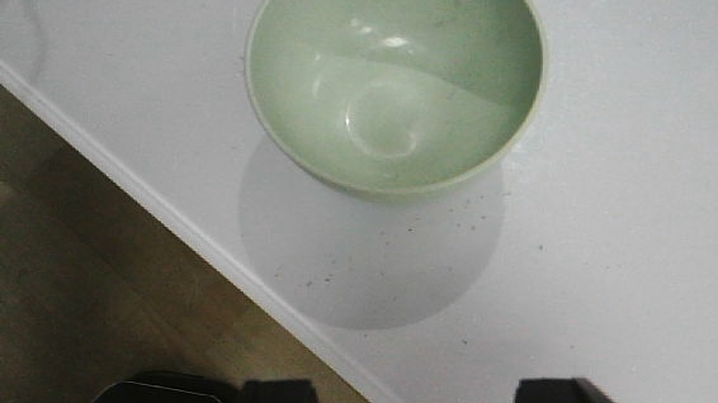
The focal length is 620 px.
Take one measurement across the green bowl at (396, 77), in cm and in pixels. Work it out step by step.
Real size ~ 12.6 cm
Edge pixels: (248, 83), (541, 83)
Apparent size = 541 - 248 = 293 px
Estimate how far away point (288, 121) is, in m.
0.29
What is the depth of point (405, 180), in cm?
31.2
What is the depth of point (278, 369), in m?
1.16
